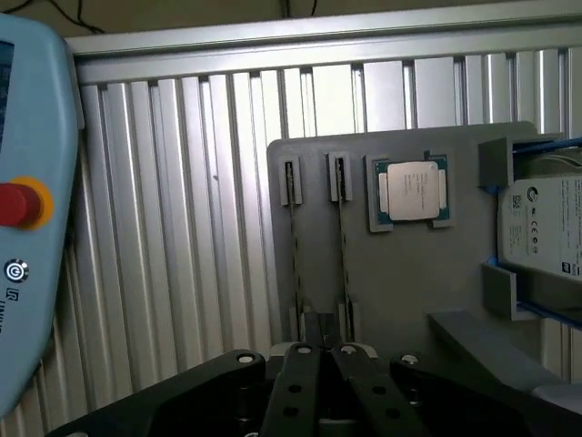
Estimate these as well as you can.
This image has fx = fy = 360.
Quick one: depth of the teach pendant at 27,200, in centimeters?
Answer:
23.3 cm
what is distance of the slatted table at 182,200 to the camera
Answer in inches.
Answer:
11.3 in
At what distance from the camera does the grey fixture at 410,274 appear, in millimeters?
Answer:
280 mm
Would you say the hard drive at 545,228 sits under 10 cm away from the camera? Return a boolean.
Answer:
false
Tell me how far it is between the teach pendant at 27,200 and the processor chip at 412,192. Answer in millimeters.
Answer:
264 mm
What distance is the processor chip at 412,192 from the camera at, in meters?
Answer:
0.262 m
